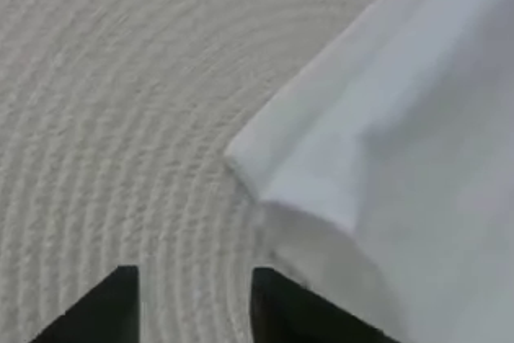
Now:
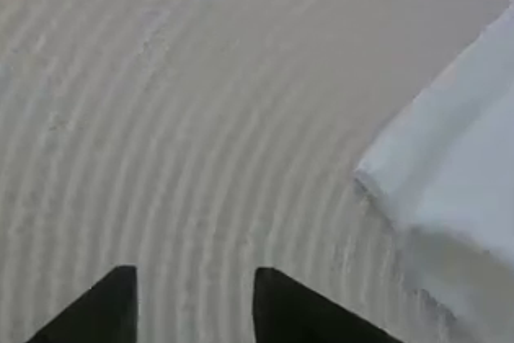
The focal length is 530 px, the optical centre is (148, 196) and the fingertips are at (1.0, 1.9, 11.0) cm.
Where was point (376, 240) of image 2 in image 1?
[242, 216]
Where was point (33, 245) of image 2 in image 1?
out of view
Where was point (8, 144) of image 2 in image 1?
out of view
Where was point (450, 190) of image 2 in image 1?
[303, 171]
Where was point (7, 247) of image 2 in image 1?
out of view
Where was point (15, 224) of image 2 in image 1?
out of view
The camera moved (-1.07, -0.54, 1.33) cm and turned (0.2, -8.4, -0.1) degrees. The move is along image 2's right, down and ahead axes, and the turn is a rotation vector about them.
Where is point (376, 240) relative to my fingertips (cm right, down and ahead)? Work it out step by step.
Same point in image 1: (242, 216)
Lens distortion: small
Without the rotation = (242, 216) rotated by (-0.2, 8.4, 0.1) degrees = (325, 219)
Shift in x = 325 - 376 = -51 px
Pixels from centre = 325 - 148 = 177 px
Depth = (focal length × move right - pixels from centre × move ahead) / shift = (530 × (-1.07) - 177 × 1.33) / (-51) = (-567.1 - 235.41) / (-51) = -802.51 / (-51) = 15.7 cm
Right of the camera = (x - centre x) × depth / focal length = (376 - 148) × 15.7 / 530 = 6.8 cm
Down from the camera = (y - centre y) × depth / focal length = (240 - 196) × 15.7 / 530 = 1.3 cm
From the fingertips = (right, down, depth) - fingertips = (6.8, 1.3, 15.7) - (1.0, 1.9, 11.0) = (5.8, -0.6, 4.7) cm
Between the fingers? no
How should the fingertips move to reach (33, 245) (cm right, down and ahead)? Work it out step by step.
Same point in image 1: out of view, so can't triangulate
Estimated depth ≈ 13.2 cm
Right of the camera = (x - centre x) × depth / focal length = (33 - 148) × 13.2 / 530 = -2.9 cm
Down from the camera = (y - centre y) × depth / focal length = (245 - 196) × 13.2 / 530 = 1.2 cm
From the fingertips = (right, down, depth) - fingertips = (-2.9, 1.2, 13.2) - (1.0, 1.9, 11.0) = (-3.9, -0.7, 2.2) cm
Between the fingers? no
